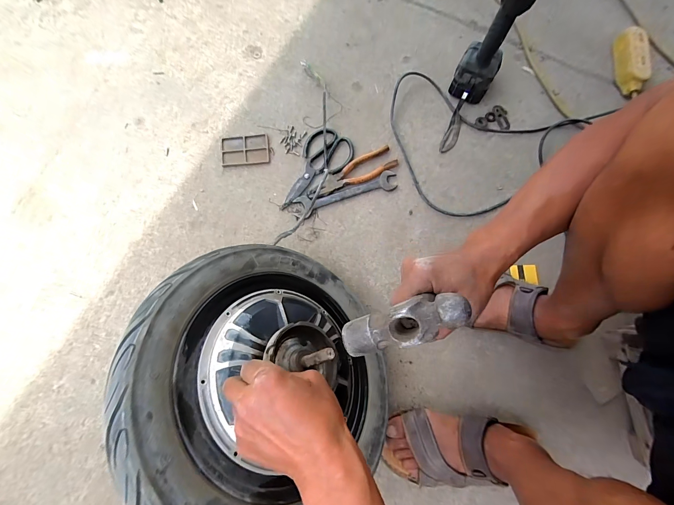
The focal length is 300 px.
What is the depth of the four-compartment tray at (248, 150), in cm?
65.1
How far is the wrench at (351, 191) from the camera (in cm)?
62.0
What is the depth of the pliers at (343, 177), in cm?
62.4
